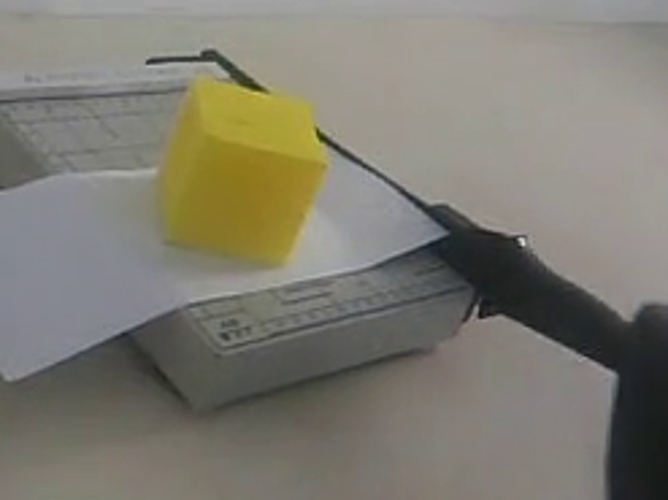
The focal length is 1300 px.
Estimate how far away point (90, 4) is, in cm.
89.1
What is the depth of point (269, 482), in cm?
54.6
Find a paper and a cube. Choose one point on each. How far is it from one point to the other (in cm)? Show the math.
Paper: pixel (58, 263), depth: about 57.5 cm
Cube: pixel (244, 163), depth: about 59.5 cm
Gap in the image plane: about 9.2 cm
Depth gap = 59.5 - 57.5 = 2.0 cm
Total distance = sqrt(gap in the image plane^2 + depth gap^2) = sqrt(9.2^2 + 2.0^2) = 9.4 cm
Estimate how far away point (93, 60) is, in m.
0.832
